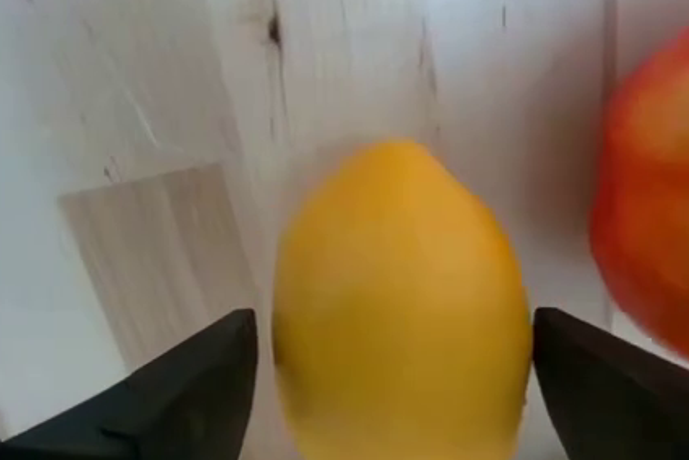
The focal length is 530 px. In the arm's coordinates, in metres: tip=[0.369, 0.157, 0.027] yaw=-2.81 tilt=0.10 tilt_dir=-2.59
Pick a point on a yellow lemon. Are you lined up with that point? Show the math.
Yellow lemon: at (400, 322)
Going straight down, the gripper lands at: (397, 333)
Gap right in the image ≈ -0.003 m
Gap up in the image ≈ 0.013 m
Image right, in the arm's axes = (cos(yaw), sin(yaw)) = (cos(-2.81), sin(-2.81)) = (-0.946, -0.326)
Image up, in the arm's axes = (-sin(yaw), cos(yaw)) = (0.326, -0.946)
Move = gap right · image right + gap up · image up = -0.003 · (-0.946, -0.326) + 0.013 · (0.326, -0.946) = (0.007, -0.011) m
Goal = tip + move = (0.369, 0.157) + (0.007, -0.011) = (0.376, 0.146) m
Length of the move = √(0.007² + (-0.011)²) = 0.013 m
Lined up (within 0.02 m)? 0.013 < 0.02, so yes
